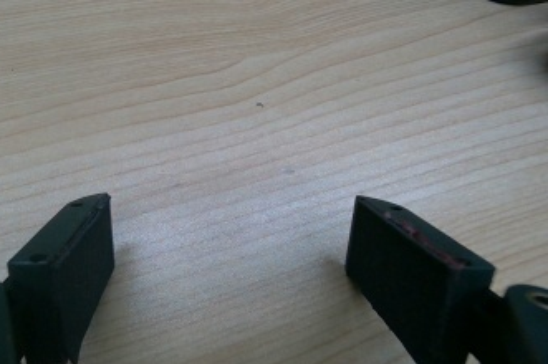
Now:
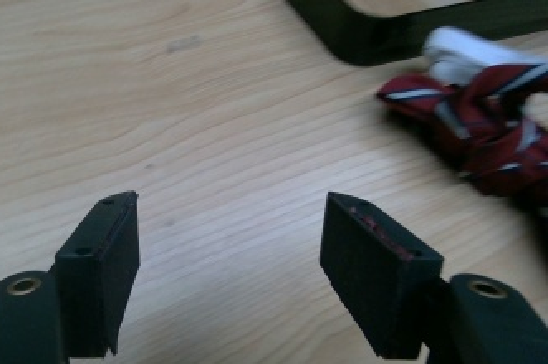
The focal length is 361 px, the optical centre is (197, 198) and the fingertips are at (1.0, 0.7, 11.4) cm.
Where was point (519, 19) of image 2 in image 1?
out of view
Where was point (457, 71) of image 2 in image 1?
out of view
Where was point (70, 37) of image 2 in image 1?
out of view
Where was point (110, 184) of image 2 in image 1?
[213, 122]
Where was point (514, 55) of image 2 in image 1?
out of view
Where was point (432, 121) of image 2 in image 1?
out of view
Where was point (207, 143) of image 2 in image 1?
[328, 82]
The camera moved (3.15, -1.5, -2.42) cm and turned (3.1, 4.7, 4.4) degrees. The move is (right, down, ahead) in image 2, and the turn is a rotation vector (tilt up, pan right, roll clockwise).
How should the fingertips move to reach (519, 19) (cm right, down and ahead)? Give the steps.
Match in image 1: out of view, so can't triangulate
Depth ≈ 21.7 cm
Right of the camera ≈ 19.5 cm
Down from the camera ≈ -10.9 cm
Offset = (right, down, depth) - fingertips = (19.5, -10.9, 21.7) - (1.0, 0.7, 11.4) = (18.5, -11.6, 10.3) cm
Between the fingers? no
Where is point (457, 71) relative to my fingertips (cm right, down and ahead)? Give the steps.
Match in image 1: out of view, so can't triangulate
Depth ≈ 18.0 cm
Right of the camera ≈ 13.2 cm
Down from the camera ≈ -6.4 cm
Offset = (right, down, depth) - fingertips = (13.2, -6.4, 18.0) - (1.0, 0.7, 11.4) = (12.2, -7.1, 6.6) cm
Between the fingers? no
